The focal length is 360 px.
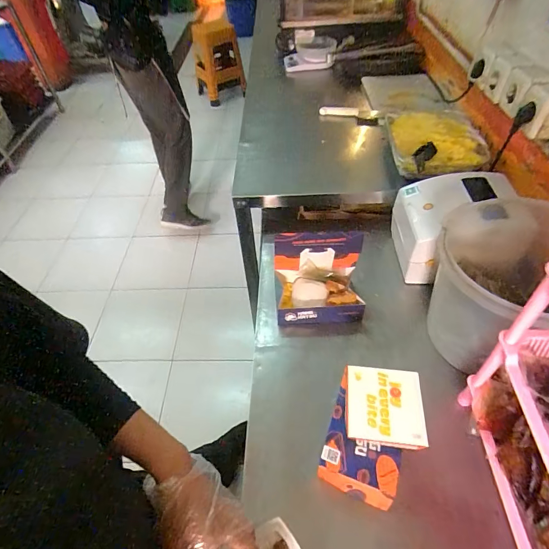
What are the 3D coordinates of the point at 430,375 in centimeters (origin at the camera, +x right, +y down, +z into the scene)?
(28.6, 18.6, 67.0)

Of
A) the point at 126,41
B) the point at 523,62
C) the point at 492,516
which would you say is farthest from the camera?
the point at 126,41

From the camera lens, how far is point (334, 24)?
1391 mm

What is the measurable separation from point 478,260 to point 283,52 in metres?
1.20

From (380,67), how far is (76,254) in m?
1.82

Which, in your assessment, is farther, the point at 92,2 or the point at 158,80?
the point at 158,80

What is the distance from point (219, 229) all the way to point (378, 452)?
1.54m

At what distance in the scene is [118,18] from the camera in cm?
132.8

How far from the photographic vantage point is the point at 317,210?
0.91 metres

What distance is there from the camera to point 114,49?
1513 millimetres

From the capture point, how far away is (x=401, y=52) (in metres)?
1.18

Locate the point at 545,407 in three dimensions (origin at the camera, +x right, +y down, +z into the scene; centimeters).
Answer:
(33.8, 16.6, 45.9)

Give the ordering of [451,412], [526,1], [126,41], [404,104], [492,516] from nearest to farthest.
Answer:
[492,516] → [451,412] → [526,1] → [404,104] → [126,41]

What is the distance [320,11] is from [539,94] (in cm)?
99.9

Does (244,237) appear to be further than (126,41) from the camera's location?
No

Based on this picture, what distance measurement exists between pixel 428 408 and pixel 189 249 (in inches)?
60.21

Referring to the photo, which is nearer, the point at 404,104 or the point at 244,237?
the point at 244,237

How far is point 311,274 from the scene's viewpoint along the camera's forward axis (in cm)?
77.0

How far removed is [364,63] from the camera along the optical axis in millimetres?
1116

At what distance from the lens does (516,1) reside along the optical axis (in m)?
0.82

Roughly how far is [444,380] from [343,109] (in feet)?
2.69

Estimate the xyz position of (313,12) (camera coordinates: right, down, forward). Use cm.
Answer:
(15.0, -101.0, 138.3)

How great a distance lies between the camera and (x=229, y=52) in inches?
97.58
